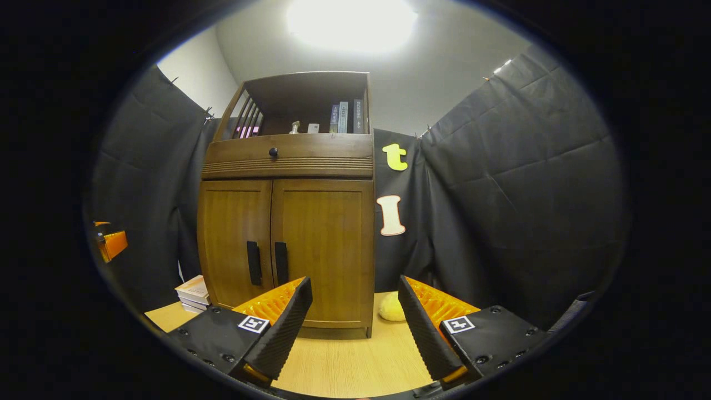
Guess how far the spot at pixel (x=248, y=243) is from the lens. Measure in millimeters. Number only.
373
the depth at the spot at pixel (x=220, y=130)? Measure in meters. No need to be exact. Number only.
0.46
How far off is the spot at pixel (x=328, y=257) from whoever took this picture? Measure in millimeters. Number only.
430
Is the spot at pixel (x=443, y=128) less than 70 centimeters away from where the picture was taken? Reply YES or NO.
NO
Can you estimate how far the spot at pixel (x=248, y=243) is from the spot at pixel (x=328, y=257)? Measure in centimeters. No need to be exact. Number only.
21
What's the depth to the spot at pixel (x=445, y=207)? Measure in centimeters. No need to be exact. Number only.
110
